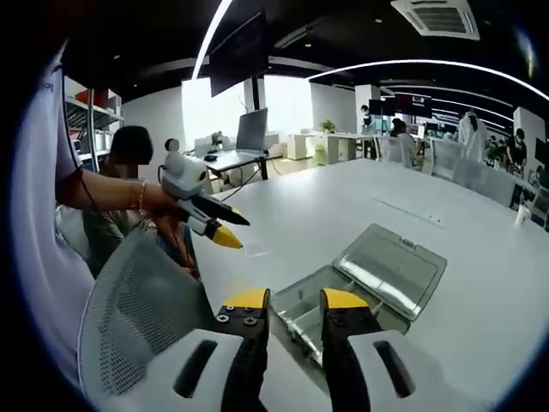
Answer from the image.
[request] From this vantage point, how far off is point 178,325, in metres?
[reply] about 0.176 m
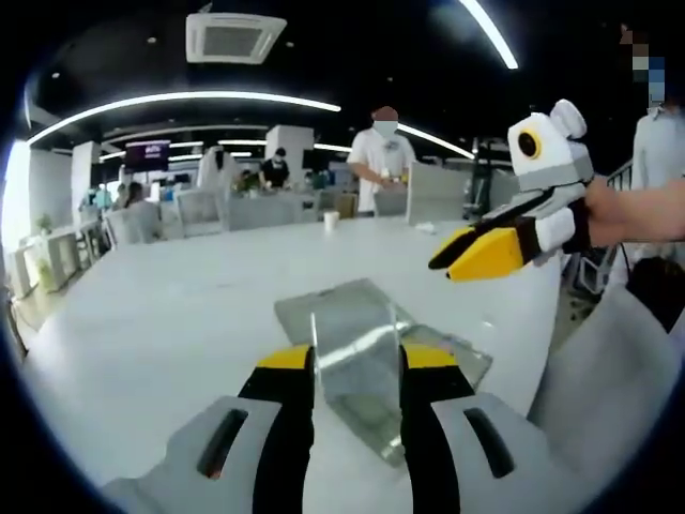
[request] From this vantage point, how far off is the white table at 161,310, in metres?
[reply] about 0.330 m
